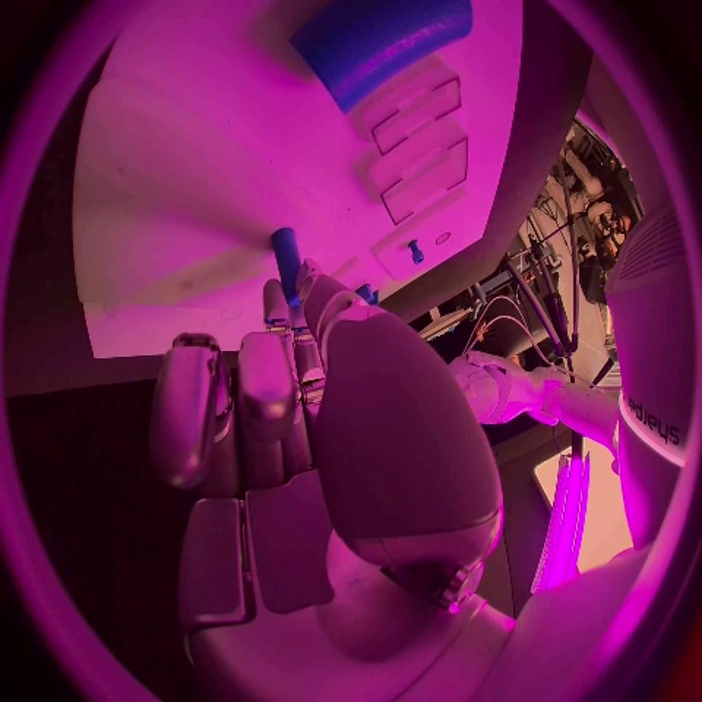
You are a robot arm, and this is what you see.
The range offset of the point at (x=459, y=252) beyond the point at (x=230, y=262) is 6.6 inches.
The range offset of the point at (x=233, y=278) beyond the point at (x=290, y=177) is 1.9 inches.
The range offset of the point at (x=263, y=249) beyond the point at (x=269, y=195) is 1.4 inches.
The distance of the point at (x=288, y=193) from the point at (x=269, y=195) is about 0.5 inches.
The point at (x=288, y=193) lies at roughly 4.1 inches from the camera.
